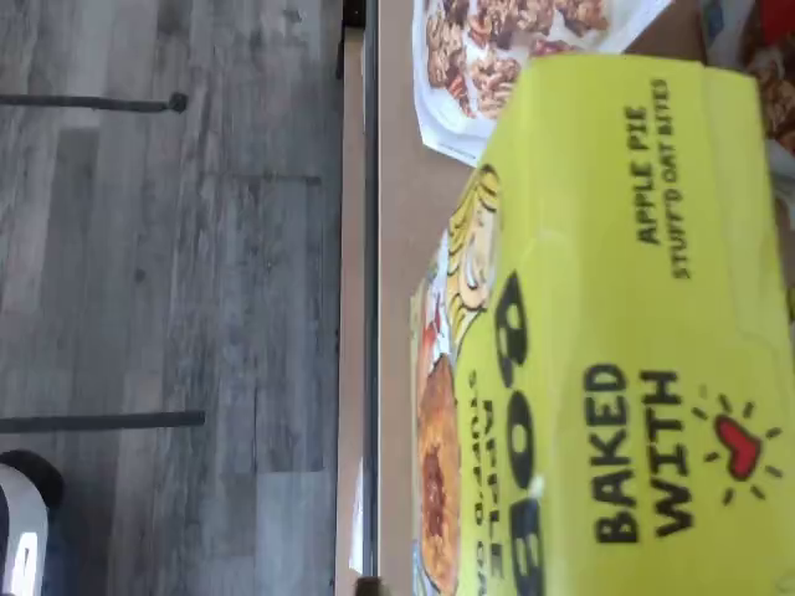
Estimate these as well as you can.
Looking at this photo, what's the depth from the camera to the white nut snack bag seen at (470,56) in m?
0.258m

